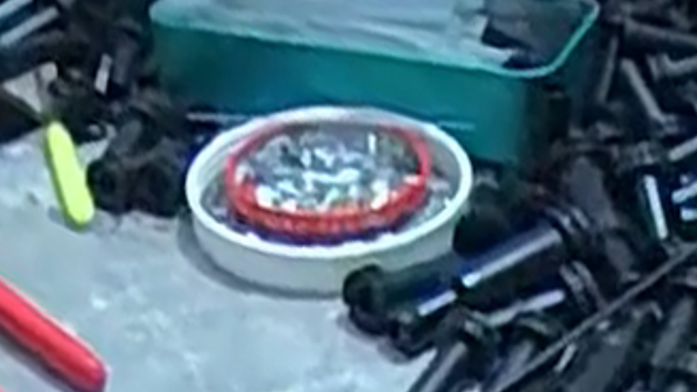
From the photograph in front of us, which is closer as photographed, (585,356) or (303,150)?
(585,356)

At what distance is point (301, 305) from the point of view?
502 millimetres

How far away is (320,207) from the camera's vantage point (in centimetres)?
54.1

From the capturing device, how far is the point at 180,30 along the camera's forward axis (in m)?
0.618

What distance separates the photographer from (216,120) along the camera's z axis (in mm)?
583

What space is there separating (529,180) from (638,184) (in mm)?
34

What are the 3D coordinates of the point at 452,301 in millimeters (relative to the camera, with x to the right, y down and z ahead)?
(30, 31, 480)

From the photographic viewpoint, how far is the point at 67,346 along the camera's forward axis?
47.5cm

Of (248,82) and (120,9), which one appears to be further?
(120,9)

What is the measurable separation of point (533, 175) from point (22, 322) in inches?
6.60

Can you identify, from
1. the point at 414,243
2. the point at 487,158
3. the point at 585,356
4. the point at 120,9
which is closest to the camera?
the point at 585,356

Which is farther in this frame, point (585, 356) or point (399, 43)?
point (399, 43)

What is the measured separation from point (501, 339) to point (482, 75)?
123 millimetres

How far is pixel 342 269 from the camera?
1.647 feet

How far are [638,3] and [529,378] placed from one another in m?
0.212

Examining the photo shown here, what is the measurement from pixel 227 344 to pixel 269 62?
0.438 feet

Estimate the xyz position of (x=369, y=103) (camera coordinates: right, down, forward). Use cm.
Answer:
(0.7, -3.2, 57.8)

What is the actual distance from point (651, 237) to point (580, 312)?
4.4cm

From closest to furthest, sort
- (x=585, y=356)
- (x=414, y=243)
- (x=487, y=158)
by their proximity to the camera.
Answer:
(x=585, y=356)
(x=414, y=243)
(x=487, y=158)

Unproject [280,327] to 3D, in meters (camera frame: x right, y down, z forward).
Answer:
(-0.021, 0.040, 0.496)

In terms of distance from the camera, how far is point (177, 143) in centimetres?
58.7

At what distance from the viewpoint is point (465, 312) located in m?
0.472

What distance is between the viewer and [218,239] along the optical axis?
525 millimetres
